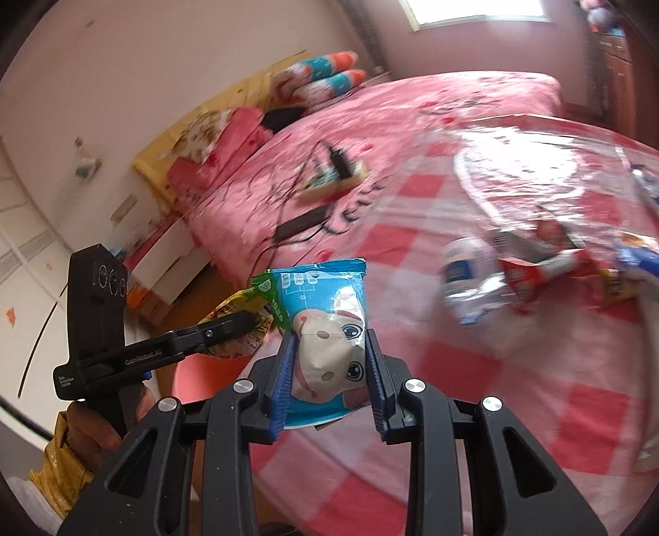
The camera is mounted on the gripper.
depth excess of the table at (519, 372) over the spot at pixel (314, 400): 22 millimeters.
the table at (519, 372) to the spot at pixel (155, 225) straight line: 2200 millimeters.
the spot at pixel (311, 356) z distance from camera: 105 millimeters.
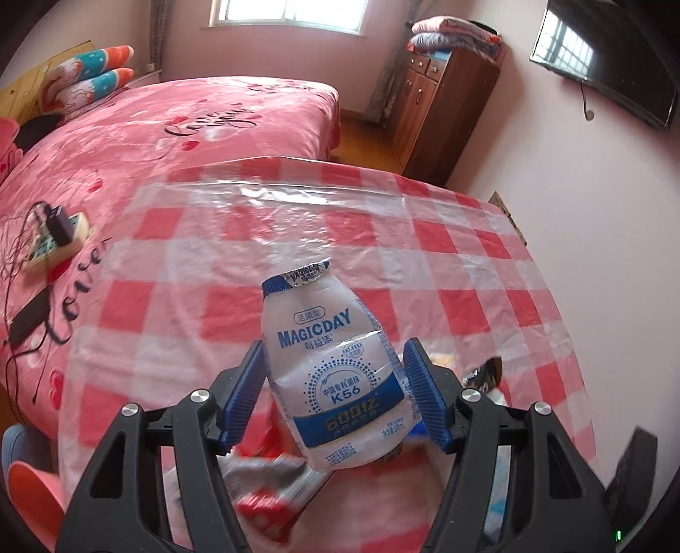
depth excess of the checked tabletop at (425, 263) over the crushed Magicday bottle at (336, 374): 185 millimeters.
the bed at (212, 114) to the checked tabletop at (425, 263) straight line: 827 millimeters.
the bed at (212, 114) z distance from camera: 669 millimeters.
